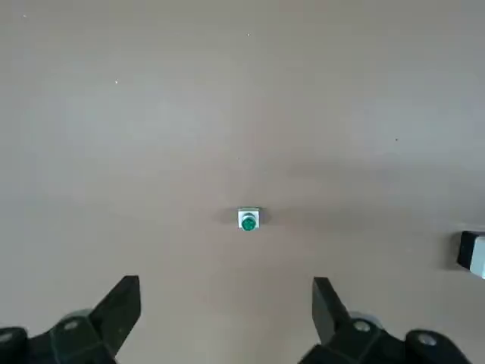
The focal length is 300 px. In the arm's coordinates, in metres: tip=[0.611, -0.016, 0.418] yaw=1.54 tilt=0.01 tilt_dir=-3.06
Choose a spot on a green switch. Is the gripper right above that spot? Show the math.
Green switch: at (248, 220)
Spot straight below the gripper: (243, 187)
Error right in the image ~ 0.011 m
Error up in the image ~ -0.054 m
Image right, in the arm's axes = (cos(yaw), sin(yaw)) = (cos(1.54), sin(1.54)) = (0.031, 1.000)
Image up, in the arm's axes = (-sin(yaw), cos(yaw)) = (-1.000, 0.031)
Move = error right * image right + error up * image up = 0.011 * (0.031, 1.000) + (-0.054) * (-1.000, 0.031) = (0.054, 0.009) m
Target = tip + move = (0.611, -0.016) + (0.054, 0.009) = (0.665, -0.007) m
Length of the move = sqrt(0.054**2 + 0.009**2) = 0.055 m
Lined up (within 0.02 m)? 0.055 >= 0.02, so no
